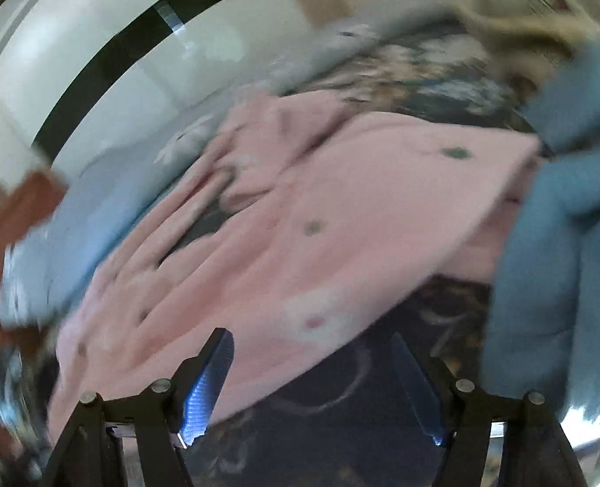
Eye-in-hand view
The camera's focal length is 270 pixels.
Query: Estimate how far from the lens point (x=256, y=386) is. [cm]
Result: About 14.4 cm.
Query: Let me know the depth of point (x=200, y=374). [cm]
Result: About 8.0 cm.
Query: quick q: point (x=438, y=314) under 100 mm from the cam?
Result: No.
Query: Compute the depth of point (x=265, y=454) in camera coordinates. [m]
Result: About 0.124 m.
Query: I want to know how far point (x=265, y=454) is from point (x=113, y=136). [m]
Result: About 2.040 m.
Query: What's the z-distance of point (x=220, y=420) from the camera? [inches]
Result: About 5.9 in.
